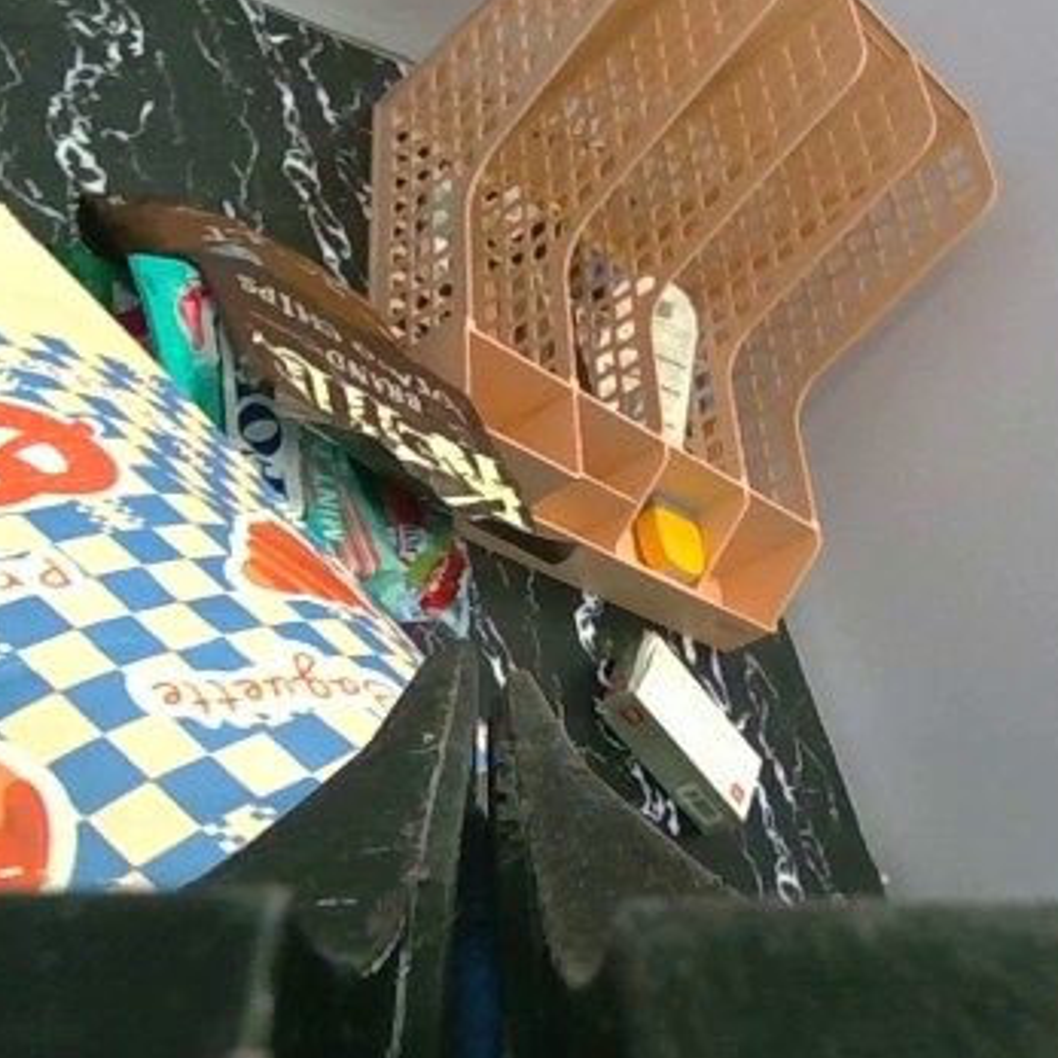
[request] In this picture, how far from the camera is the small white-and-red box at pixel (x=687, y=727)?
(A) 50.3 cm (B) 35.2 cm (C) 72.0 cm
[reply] (C)
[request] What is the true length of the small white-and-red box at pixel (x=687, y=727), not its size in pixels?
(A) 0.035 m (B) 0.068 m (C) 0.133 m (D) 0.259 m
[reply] (C)
